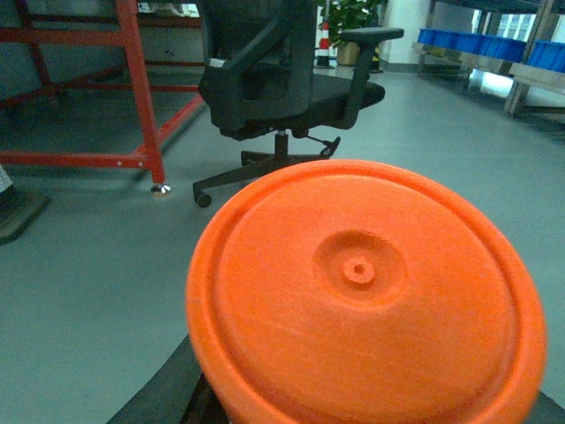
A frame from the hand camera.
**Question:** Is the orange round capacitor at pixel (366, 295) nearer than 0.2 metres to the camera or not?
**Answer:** Yes

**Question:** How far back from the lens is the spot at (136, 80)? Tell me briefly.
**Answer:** The camera is 1.170 metres from the spot at (136, 80).

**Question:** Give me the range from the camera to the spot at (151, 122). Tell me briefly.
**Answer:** 1.250 metres, roughly.

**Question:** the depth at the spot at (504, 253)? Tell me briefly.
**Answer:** The camera is 0.064 metres from the spot at (504, 253).

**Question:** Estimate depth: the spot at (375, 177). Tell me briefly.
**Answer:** Roughly 0.068 metres from the viewpoint.

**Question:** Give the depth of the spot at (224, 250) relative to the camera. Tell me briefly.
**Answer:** Somewhere near 0.065 metres.

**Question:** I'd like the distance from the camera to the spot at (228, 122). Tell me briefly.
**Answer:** Its depth is about 1.013 metres.

